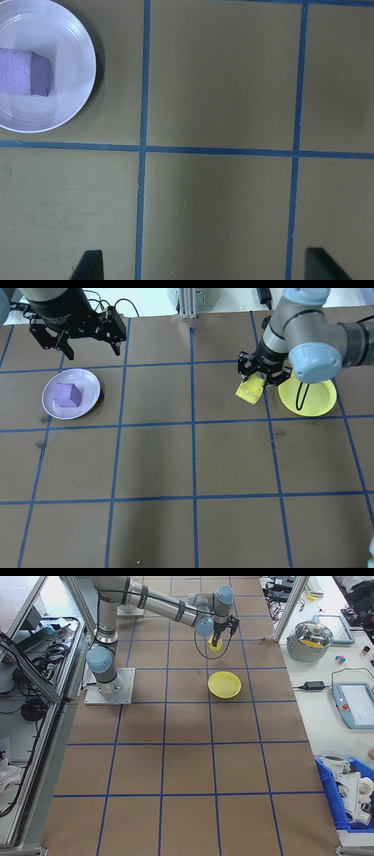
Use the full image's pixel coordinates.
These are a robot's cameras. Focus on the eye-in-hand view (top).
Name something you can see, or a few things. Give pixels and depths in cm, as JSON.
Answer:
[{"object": "lavender plate", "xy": [66, 101], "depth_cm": 50.1}, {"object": "purple block", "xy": [18, 71], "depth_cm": 44.0}]

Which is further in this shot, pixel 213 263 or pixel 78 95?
pixel 213 263

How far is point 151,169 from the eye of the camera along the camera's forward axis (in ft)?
1.698

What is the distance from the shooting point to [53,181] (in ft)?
1.681

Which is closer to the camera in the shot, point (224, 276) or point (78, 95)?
point (78, 95)

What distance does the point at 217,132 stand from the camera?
51.8 centimetres

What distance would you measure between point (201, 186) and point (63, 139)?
229 mm

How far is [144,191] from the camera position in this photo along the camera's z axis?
51.9 cm

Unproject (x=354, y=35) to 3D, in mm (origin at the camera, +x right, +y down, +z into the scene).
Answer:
(260, -163, 518)

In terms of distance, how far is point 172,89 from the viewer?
512 mm

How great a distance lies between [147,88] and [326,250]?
0.385 meters

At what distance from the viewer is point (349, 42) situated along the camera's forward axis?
20.42 inches

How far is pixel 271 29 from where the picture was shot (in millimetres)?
513

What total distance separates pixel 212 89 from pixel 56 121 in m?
0.242

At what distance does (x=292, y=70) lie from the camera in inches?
20.38

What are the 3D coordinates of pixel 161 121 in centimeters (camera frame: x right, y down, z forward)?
(-3.9, -3.0, 51.4)

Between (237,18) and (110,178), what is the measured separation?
1.039ft
